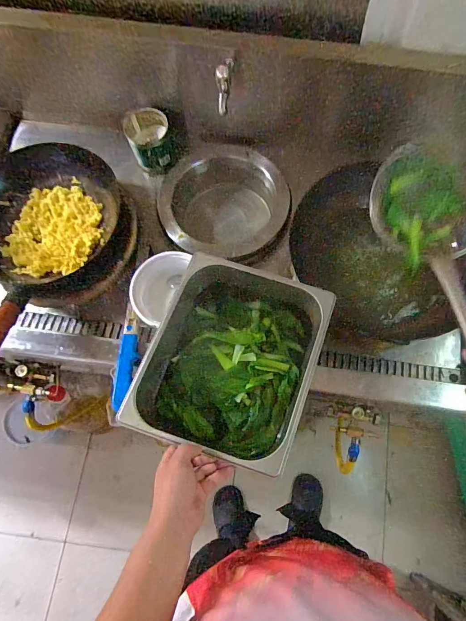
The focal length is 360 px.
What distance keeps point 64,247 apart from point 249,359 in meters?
0.531

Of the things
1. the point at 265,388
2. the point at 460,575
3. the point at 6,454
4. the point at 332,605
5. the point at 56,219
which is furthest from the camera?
the point at 6,454

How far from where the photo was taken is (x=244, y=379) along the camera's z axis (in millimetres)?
620

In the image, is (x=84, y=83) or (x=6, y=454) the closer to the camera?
(x=84, y=83)

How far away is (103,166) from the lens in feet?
2.810

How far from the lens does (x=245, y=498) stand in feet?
4.437

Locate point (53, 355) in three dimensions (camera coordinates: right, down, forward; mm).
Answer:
(-369, 104, 770)

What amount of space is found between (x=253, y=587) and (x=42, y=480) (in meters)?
1.387

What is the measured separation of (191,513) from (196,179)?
0.741m

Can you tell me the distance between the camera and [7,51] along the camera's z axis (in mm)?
961

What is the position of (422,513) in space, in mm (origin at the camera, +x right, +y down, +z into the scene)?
(779, 838, 1284)

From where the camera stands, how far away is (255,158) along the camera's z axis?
2.931ft

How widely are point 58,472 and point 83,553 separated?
0.333 meters

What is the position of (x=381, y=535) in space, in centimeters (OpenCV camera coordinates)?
(61.0, 93.1, 128.8)

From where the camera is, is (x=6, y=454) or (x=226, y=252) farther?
(x=6, y=454)

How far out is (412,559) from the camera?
122.8cm

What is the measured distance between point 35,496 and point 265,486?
0.933 metres

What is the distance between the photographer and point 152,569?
36.4cm

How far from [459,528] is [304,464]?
2.129ft

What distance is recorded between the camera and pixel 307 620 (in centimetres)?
28.9

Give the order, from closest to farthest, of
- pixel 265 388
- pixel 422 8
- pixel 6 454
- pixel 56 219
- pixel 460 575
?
pixel 265 388 < pixel 422 8 < pixel 56 219 < pixel 460 575 < pixel 6 454

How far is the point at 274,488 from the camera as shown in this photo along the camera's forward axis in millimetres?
1373

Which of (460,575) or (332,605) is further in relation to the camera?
(460,575)
